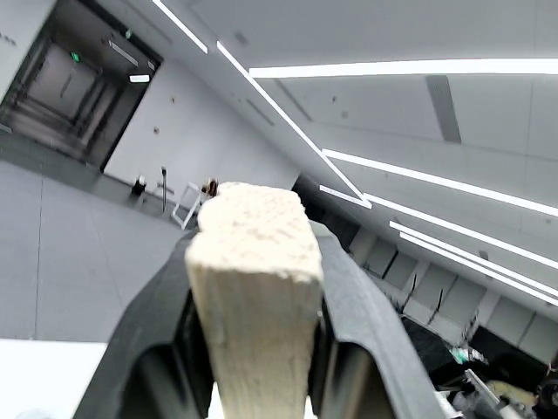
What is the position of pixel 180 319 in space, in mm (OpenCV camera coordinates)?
(-22, 23, 60)

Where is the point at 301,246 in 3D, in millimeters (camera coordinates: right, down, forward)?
(6, 6, 62)

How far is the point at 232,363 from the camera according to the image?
0.067 meters

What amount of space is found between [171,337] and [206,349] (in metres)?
0.013

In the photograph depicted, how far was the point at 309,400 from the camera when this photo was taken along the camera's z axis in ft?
0.231

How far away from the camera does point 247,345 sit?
0.209ft

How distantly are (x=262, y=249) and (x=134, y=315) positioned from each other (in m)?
0.034

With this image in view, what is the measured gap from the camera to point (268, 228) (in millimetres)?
65

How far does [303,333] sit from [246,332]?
1.4cm

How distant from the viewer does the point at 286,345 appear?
63 millimetres

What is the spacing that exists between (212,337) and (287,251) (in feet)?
0.092

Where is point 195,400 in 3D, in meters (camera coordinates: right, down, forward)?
(-0.020, 0.044, 0.065)

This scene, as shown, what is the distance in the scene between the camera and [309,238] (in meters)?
0.066

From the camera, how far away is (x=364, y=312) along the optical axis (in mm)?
61

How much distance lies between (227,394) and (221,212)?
49 millimetres

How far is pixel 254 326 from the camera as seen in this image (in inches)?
2.43

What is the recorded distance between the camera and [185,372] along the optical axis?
61mm
